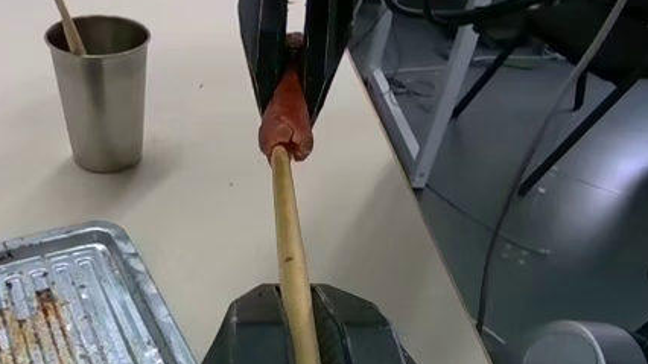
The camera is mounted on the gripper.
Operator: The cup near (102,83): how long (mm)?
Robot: It measures roughly 99 mm.
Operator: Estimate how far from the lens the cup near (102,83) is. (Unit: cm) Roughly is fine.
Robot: About 36 cm from the camera.
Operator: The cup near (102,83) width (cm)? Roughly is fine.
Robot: About 5 cm, judging by the image.
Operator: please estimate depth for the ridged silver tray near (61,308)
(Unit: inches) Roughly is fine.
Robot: It's roughly 12 in from the lens.
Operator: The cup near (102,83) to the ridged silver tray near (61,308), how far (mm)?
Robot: About 143 mm.
